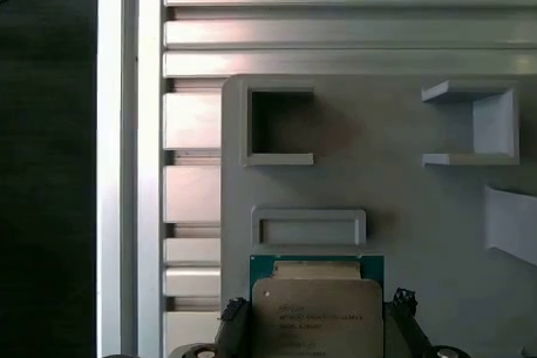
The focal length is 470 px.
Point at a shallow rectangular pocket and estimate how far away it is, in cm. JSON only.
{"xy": [307, 225], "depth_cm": 23.6}
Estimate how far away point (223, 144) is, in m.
0.249
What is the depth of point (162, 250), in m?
0.255
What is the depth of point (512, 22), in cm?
25.7
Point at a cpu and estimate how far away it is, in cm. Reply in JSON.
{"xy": [315, 333], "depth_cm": 15.2}
